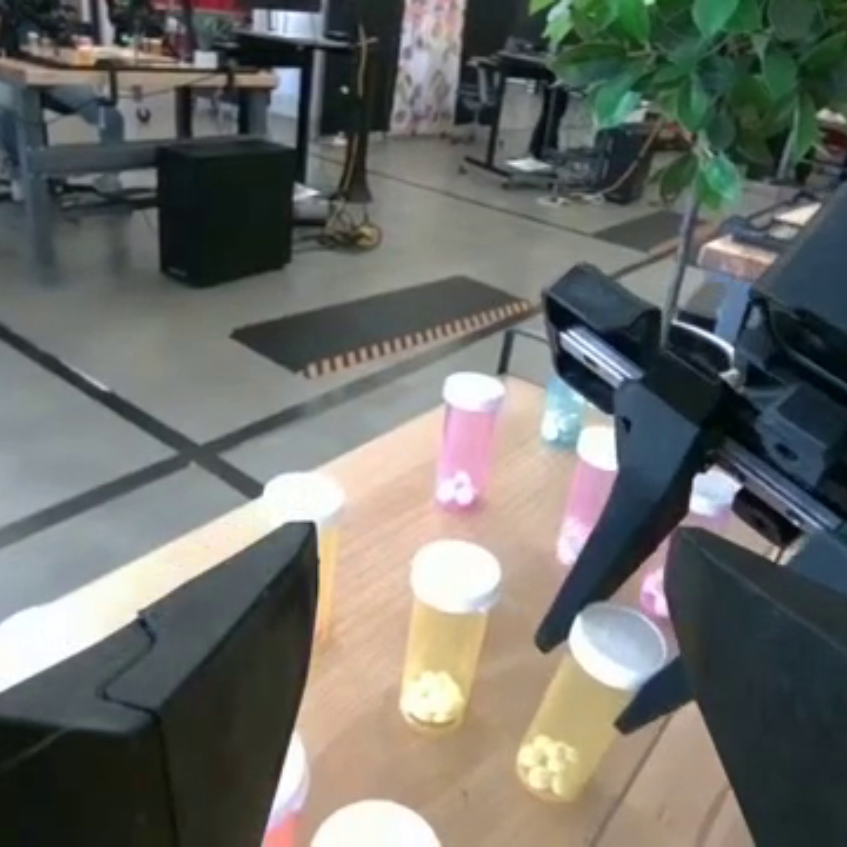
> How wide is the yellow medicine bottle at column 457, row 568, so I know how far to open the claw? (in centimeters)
The breadth of the yellow medicine bottle at column 457, row 568 is about 2.2 cm.
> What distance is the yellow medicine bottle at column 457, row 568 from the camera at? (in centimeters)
From the viewpoint of this photo, the yellow medicine bottle at column 457, row 568 is 22.8 cm away.
